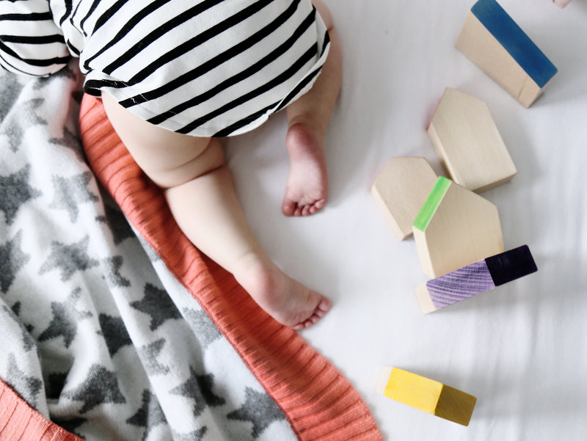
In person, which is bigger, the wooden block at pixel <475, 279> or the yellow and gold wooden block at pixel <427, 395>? wooden block
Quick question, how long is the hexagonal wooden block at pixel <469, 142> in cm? 11.4
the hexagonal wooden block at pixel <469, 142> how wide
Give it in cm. 7.0
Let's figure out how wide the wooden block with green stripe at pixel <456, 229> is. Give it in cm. 8.9
